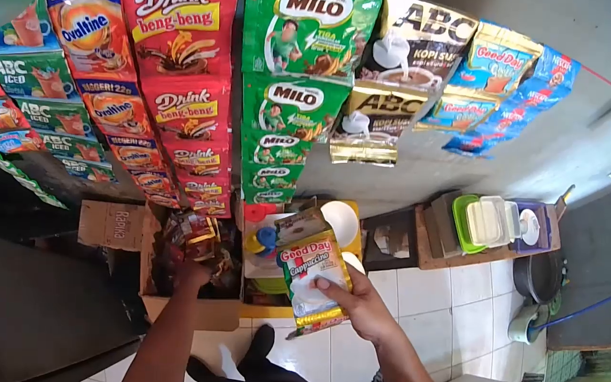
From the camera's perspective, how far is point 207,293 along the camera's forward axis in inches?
27.24

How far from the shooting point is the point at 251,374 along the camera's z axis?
1068mm

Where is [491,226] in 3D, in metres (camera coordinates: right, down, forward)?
(0.673, 0.132, 0.903)

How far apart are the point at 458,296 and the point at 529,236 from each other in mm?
607

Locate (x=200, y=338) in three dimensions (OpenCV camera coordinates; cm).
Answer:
(-54.1, 78.4, 134.6)

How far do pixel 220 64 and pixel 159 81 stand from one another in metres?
0.063

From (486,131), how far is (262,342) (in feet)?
4.399

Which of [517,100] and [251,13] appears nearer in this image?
[251,13]

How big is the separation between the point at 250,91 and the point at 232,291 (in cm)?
62.5

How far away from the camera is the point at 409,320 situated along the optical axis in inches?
60.31

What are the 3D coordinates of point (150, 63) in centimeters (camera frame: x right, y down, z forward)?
(-12.8, -10.7, 20.5)

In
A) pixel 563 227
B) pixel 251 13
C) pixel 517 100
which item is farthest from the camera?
pixel 563 227

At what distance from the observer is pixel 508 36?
7.33 inches

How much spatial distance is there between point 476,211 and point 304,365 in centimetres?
113.8

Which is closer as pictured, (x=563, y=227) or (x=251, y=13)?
(x=251, y=13)

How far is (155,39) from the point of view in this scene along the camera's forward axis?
0.186 metres

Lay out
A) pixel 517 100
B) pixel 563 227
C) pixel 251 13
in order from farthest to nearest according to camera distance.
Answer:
pixel 563 227
pixel 517 100
pixel 251 13

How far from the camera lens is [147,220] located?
611mm

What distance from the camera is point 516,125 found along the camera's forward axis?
1.016 feet

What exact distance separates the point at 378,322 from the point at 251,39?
35.8 cm

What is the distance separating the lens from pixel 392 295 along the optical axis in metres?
1.565

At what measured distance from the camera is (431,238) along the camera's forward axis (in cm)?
118.0
